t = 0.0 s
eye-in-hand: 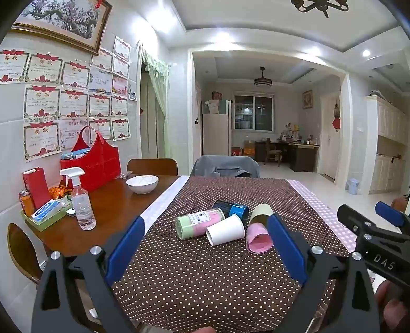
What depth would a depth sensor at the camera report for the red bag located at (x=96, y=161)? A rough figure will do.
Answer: 0.78 meters.
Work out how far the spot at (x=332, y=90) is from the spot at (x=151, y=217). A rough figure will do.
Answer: 4.16 meters.
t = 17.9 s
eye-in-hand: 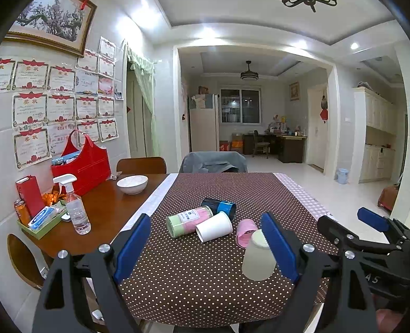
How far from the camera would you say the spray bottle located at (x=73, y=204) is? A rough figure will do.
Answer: 0.39 meters.
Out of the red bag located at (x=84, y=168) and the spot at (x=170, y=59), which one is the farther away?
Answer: The spot at (x=170, y=59).
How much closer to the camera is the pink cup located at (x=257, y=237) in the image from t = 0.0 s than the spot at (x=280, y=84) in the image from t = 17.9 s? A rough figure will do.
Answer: 4.13 meters.
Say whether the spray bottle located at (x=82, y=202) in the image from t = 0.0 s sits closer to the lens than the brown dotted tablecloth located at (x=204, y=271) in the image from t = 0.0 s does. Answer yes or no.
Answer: No.
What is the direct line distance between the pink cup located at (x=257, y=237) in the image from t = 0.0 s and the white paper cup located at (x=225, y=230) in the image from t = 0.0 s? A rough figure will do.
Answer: 0.08 meters.
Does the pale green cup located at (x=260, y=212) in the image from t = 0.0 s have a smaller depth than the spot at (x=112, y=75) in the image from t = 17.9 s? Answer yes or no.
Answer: Yes.
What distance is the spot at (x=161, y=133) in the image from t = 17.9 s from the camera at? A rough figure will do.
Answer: 2.52 meters.
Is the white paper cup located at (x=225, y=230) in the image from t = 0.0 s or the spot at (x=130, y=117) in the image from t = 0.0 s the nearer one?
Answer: The white paper cup located at (x=225, y=230) in the image from t = 0.0 s.
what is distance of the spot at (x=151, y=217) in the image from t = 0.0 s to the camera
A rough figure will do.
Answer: 0.52 meters.
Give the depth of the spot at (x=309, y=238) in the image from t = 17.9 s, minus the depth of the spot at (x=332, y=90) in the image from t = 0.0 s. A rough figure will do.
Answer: -2.13 meters.
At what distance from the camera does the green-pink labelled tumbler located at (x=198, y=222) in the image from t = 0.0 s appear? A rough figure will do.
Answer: 0.41 meters.
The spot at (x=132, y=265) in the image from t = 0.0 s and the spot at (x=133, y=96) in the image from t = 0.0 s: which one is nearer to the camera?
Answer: The spot at (x=132, y=265) in the image from t = 0.0 s.
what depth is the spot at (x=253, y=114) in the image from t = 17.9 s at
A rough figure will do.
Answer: 4.96 meters.
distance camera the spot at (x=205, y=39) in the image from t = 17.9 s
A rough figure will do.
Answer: 2.08 meters.
